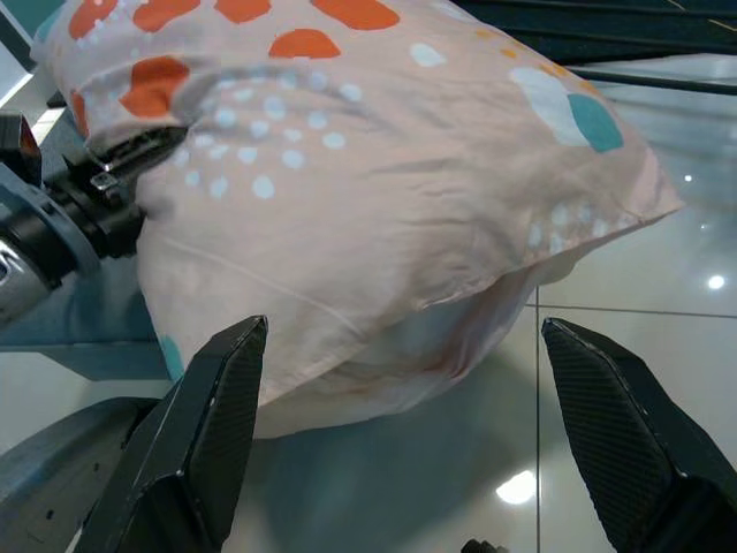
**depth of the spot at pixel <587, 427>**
Maybe 92 millimeters.

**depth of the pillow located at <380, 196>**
Maybe 250 millimeters.

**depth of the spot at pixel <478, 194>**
Maybe 256 millimeters.

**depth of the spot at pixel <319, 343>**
Maybe 234 millimeters.

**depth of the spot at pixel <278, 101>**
Maybe 287 millimeters.

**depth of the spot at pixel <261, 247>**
Maybe 247 millimeters.

